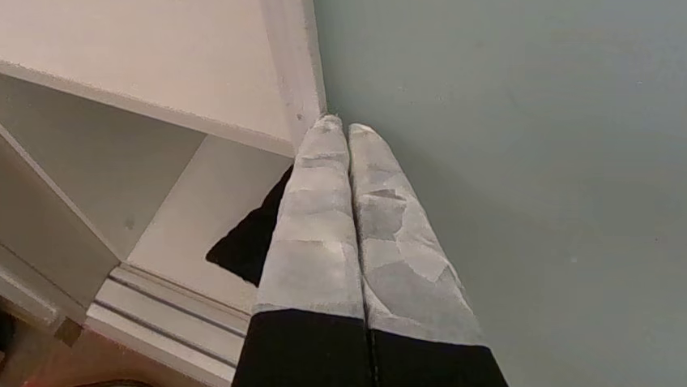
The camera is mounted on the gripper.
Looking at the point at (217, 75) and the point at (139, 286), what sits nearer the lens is the point at (217, 75).
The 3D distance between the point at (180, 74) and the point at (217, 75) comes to 2.9 cm.
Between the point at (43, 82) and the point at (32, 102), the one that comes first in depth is the point at (43, 82).
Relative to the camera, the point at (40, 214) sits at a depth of 64.5 cm.
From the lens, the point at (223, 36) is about 38.4 cm away.
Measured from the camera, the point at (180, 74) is 36.5 cm away.
